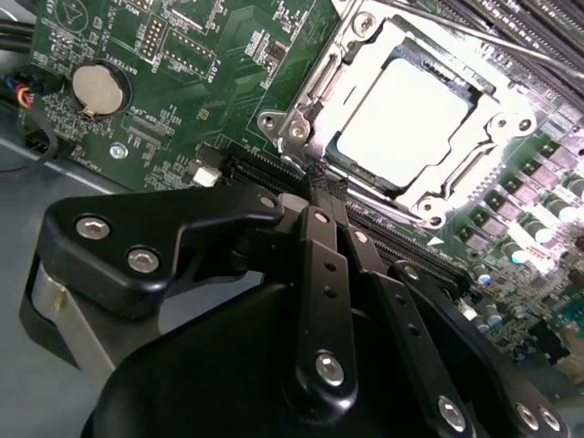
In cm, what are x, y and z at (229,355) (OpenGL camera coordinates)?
(-1.1, -2.5, -6.5)

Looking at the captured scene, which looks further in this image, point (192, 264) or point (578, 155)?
point (578, 155)

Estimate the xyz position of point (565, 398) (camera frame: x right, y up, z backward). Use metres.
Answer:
(0.143, -0.094, -0.186)

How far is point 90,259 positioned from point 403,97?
4.85 inches

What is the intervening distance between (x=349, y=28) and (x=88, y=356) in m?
0.130

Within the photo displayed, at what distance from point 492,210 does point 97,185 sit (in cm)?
18.5

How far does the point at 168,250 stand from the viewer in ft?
0.250

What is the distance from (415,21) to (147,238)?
12.2 centimetres

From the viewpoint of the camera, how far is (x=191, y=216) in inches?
3.53

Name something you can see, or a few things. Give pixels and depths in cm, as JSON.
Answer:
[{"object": "green motherboard", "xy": [201, 55], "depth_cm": 14.3}, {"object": "cpu cover", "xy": [315, 86], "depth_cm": 14.2}, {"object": "coin battery", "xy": [96, 88], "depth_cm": 14.5}, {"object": "thin lever rod", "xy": [494, 39], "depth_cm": 13.5}]

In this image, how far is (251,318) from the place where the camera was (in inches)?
2.97

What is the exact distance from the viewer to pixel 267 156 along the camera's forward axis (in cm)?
16.3

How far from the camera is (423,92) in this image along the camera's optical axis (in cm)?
14.0

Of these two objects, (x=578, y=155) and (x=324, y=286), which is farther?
(x=578, y=155)

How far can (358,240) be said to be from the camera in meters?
0.121

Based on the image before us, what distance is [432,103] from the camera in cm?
14.2

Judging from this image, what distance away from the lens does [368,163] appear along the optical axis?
15.5cm
